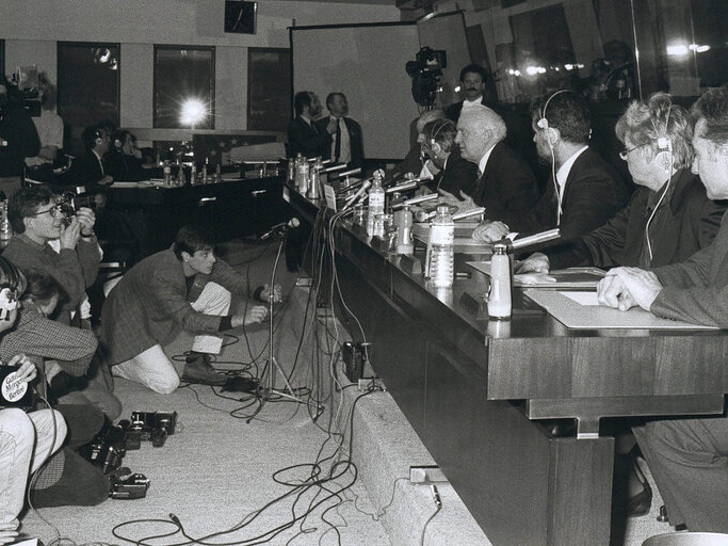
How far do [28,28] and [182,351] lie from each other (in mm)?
8057

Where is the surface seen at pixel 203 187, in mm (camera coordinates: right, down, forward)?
(-1339, -714, 7976)

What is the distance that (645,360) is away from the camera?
1820 mm

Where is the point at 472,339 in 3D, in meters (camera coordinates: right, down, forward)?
(0.22, 0.14, 1.96)

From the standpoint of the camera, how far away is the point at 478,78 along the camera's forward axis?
22.2 ft

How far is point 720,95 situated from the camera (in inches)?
83.3

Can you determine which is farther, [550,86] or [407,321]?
[550,86]

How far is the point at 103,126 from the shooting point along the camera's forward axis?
25.3 feet

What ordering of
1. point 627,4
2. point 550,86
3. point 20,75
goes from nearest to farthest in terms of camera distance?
point 627,4
point 550,86
point 20,75

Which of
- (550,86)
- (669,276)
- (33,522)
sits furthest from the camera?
(550,86)

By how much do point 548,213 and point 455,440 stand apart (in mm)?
1479

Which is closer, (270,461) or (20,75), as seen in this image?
(270,461)

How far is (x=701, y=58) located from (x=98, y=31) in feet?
29.8

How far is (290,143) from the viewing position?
9297mm

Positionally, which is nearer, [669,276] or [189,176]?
[669,276]

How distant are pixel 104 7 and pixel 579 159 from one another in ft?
33.1

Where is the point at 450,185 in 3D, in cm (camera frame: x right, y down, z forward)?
(45, -45, 496)

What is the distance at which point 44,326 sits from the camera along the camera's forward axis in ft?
9.97

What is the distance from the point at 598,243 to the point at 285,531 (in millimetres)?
1366

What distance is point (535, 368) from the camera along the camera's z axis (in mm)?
1811

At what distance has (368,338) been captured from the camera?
12.9 ft

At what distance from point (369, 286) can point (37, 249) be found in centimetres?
136

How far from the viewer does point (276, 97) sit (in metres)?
12.8
